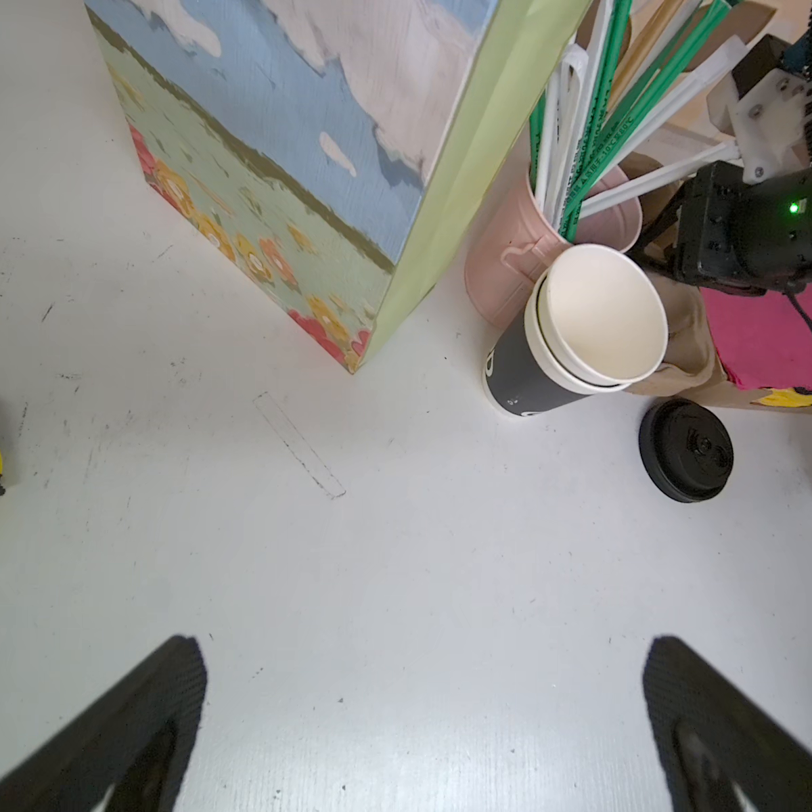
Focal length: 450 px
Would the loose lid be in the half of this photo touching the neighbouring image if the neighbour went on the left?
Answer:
no
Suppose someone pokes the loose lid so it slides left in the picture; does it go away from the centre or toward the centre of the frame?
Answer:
toward the centre
